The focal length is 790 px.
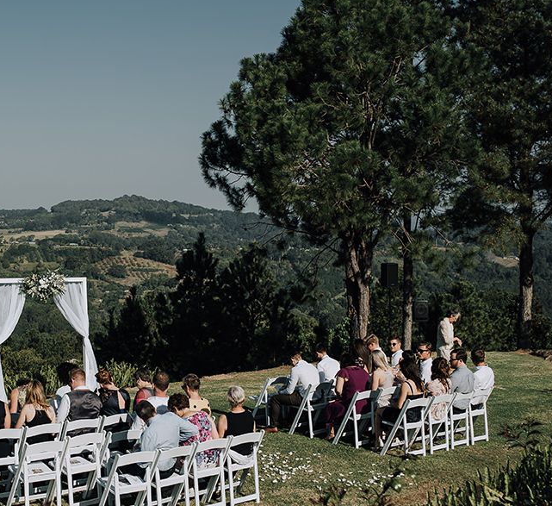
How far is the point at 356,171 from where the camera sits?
17.1 metres

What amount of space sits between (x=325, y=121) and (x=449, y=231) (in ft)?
13.9

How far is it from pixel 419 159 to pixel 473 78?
236cm

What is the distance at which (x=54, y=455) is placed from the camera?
6794mm

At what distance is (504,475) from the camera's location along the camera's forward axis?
5.34 meters

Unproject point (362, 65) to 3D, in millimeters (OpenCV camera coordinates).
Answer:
(1908, -4101, 17374)

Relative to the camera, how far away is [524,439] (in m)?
9.49

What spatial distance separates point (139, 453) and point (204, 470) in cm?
79

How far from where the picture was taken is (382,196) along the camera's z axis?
17.5m

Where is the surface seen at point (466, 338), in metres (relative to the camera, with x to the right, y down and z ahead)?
(6.37, 2.85, 26.51)

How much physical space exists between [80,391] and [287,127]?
9.55 m

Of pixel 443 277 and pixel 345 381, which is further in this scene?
pixel 443 277

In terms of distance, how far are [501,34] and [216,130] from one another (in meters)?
8.83

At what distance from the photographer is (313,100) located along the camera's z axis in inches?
706

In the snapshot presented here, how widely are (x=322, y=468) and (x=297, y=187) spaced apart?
9.42 meters

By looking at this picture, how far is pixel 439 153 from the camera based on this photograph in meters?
17.9

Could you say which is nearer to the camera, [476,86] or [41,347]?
[476,86]

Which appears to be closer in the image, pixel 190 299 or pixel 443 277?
pixel 443 277

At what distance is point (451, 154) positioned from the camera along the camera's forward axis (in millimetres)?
18038

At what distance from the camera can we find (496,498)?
4.12m

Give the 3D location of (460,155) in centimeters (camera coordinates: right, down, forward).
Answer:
(420, -222, 1807)

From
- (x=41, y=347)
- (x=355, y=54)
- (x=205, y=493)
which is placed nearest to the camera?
(x=205, y=493)

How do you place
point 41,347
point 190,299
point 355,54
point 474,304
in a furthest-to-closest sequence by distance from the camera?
point 41,347, point 474,304, point 190,299, point 355,54
